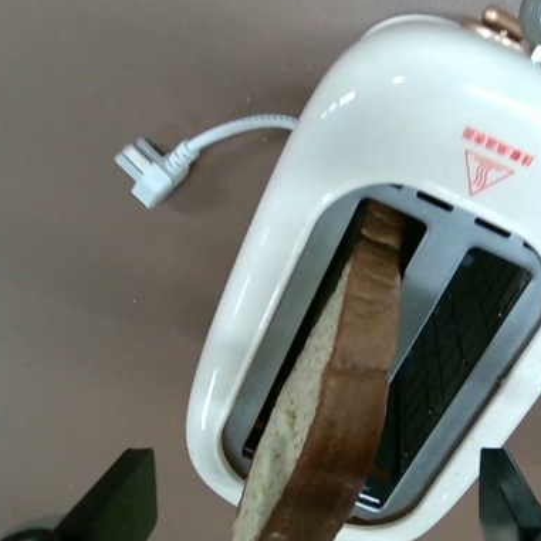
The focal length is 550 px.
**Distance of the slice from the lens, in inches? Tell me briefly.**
The depth is 5.5 in.

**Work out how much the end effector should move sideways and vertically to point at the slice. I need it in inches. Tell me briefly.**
0.1 in right and 0.7 in up.

